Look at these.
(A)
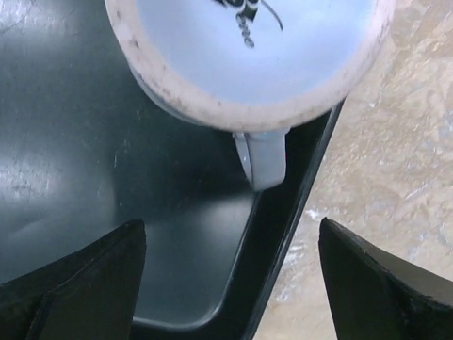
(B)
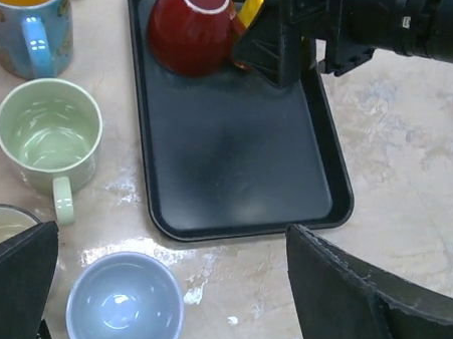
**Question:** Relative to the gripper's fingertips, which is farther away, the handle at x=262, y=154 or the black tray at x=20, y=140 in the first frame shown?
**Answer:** The black tray

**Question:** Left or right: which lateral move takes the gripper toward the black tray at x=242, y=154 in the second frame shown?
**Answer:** Right

